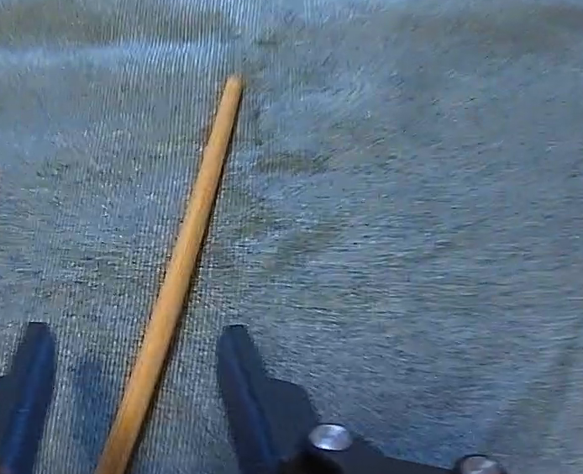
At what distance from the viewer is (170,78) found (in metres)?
0.16

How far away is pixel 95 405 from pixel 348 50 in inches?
5.39

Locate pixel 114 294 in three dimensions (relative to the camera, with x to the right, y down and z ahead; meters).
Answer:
(-0.050, 0.017, 0.140)

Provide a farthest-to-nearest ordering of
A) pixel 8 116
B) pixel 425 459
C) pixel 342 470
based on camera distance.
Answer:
pixel 8 116
pixel 425 459
pixel 342 470

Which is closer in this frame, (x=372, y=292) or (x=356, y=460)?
(x=356, y=460)

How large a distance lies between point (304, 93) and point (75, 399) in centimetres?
11.6

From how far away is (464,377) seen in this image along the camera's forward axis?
140 mm

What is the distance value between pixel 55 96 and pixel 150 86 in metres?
0.03

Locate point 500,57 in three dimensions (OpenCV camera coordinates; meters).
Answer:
(0.080, -0.061, 0.170)

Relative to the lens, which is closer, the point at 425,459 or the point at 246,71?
the point at 425,459

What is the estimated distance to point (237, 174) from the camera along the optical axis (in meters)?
0.15

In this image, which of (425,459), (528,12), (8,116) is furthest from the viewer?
(528,12)

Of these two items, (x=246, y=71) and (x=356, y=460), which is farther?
(x=246, y=71)

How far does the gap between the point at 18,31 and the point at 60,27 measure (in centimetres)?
1.8

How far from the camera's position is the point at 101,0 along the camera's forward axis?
17.0 centimetres

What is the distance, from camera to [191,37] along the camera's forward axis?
0.17 metres

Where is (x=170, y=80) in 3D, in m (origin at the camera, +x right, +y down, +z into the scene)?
(-0.038, -0.052, 0.160)

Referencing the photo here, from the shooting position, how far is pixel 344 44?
168 millimetres

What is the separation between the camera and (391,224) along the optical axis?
15.1cm

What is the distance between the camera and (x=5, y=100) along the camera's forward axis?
156mm

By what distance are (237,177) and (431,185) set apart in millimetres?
60

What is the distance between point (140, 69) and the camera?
0.529 feet

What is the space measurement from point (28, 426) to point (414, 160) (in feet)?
0.42
